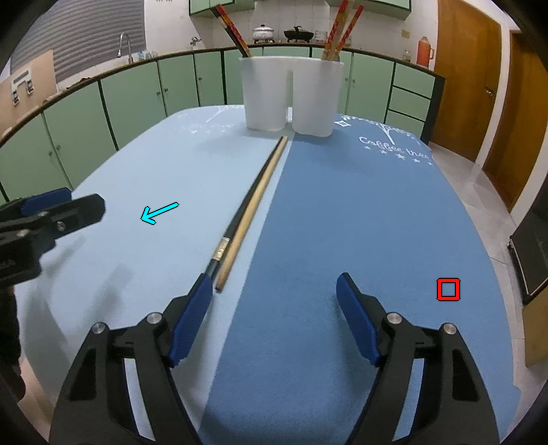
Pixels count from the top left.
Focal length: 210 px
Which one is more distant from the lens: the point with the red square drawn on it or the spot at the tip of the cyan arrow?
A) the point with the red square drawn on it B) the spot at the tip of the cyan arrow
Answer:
B) the spot at the tip of the cyan arrow
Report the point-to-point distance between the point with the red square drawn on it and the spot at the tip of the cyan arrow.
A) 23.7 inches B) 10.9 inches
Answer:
B) 10.9 inches
